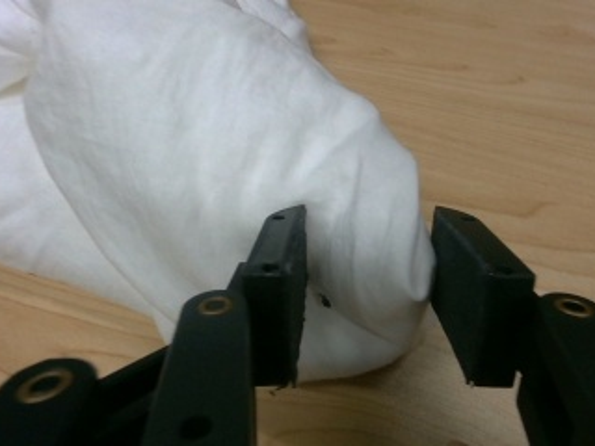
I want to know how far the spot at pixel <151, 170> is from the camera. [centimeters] 12.7 cm.
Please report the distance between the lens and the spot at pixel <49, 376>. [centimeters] 5.9 cm.
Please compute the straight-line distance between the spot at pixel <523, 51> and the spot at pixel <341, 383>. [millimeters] 244 mm.
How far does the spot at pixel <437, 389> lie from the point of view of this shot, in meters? 0.130 m.
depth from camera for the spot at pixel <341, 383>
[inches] 5.2 in.
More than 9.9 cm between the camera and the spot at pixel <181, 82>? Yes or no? Yes.
